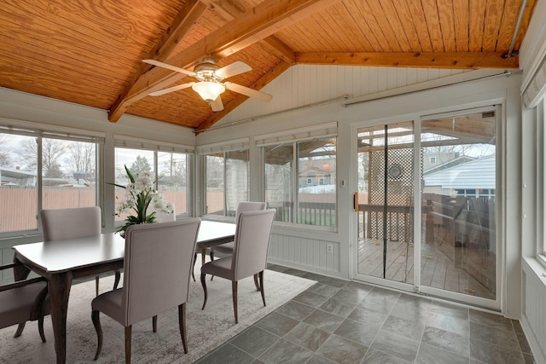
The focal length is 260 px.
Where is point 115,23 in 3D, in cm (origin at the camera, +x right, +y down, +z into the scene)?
(-169, -171, 276)

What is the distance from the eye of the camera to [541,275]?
5.96ft

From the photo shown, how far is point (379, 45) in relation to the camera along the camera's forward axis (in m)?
2.82

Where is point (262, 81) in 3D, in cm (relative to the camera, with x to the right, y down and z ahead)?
(-18, -168, 427)

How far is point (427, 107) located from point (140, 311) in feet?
10.8

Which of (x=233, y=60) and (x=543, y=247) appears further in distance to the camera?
(x=233, y=60)

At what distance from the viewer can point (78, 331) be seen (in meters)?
2.18

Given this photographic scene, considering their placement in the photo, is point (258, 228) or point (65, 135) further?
point (65, 135)

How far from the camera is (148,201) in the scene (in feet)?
7.51

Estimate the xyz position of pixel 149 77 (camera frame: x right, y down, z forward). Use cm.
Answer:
(-154, -131, 321)

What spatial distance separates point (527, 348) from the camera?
1951mm

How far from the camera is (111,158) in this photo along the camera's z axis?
4242 millimetres

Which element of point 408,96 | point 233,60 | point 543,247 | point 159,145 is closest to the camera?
point 543,247

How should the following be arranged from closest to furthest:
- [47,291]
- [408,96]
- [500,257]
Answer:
1. [47,291]
2. [500,257]
3. [408,96]

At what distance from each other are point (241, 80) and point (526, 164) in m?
3.69

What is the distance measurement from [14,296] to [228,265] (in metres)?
1.54

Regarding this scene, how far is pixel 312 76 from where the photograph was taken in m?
3.77

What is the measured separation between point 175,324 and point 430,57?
12.0 feet

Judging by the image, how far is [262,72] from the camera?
420cm

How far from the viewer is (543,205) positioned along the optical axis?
213 cm

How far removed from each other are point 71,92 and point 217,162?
251 centimetres

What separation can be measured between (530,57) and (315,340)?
9.33 feet

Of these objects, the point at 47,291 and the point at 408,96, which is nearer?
the point at 47,291
